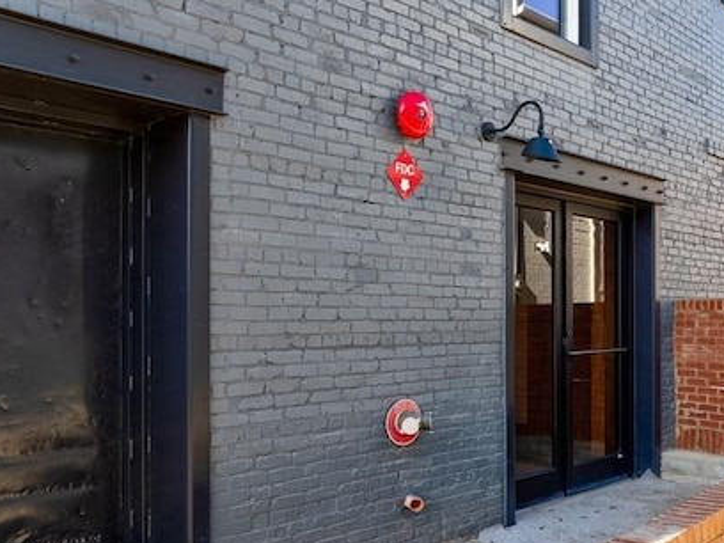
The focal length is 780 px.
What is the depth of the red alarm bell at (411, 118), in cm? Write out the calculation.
Opposite edges: (413, 89), (413, 140)
Real size ≈ 27.2 cm
Size in pixels = 140 − 89 = 51 px
Depth = focal length × real size / size in pixels = 780 × 27.2 / 51 = 416.0 cm
